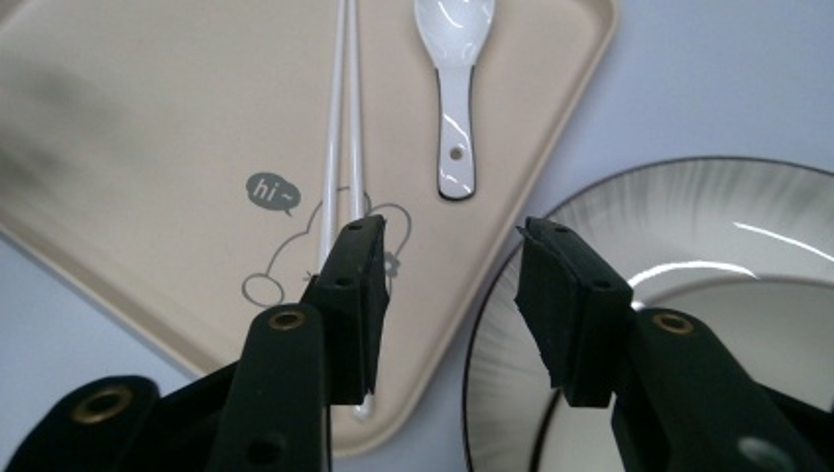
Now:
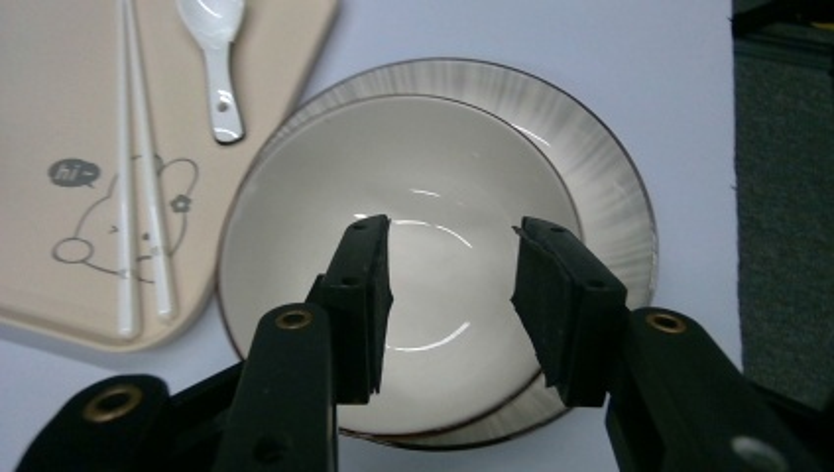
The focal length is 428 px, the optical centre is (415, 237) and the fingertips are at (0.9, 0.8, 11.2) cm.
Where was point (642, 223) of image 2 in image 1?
out of view
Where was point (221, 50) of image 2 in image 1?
[460, 73]
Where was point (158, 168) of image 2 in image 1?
[366, 209]
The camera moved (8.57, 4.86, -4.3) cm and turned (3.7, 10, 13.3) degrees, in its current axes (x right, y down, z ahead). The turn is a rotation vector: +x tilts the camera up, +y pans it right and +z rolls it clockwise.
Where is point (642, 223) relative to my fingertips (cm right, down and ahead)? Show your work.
In image 1: out of view, so can't triangulate
Depth by eye ≈ 17.8 cm
Right of the camera = (x − centre x) × depth / focal length = (642 − 415) × 17.8 / 428 = 9.4 cm
Down from the camera = (y − centre y) × depth / focal length = (223 − 237) × 17.8 / 428 = -0.6 cm
From the fingertips = (right, down, depth) − fingertips = (9.4, -0.6, 17.8) − (0.9, 0.8, 11.2) = (8.5, -1.4, 6.6) cm
If I closed now, would that point be between the fingertips? no
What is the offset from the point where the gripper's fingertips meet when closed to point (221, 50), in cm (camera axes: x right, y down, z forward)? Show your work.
In image 1: (460, 73)
Lens distortion: small
Without the rotation = (460, 73) rotated by (-3.7, -10, -13.3) degrees = (350, 106)
Disparity in x = 350 − 221 = 129 px
Pixels from centre = 350 − 415 = -65 px
Depth = (focal length × move right − pixels from centre × move ahead) / disparity = (428 × 8.57 − (-65) × (-4.3)) / 129 = (3667.96 − 279.5) / 129 = 3388.46 / 129 = 26.3 cm
Right of the camera = (x − centre x) × depth / focal length = (221 − 415) × 26.3 / 428 = -11.9 cm
Down from the camera = (y − centre y) × depth / focal length = (50 − 237) × 26.3 / 428 = -11.5 cm
From the fingertips = (right, down, depth) − fingertips = (-11.9, -11.5, 26.3) − (0.9, 0.8, 11.2) = (-12.8, -12.3, 15.1) cm
If I closed now, would that point be between the fingertips? no
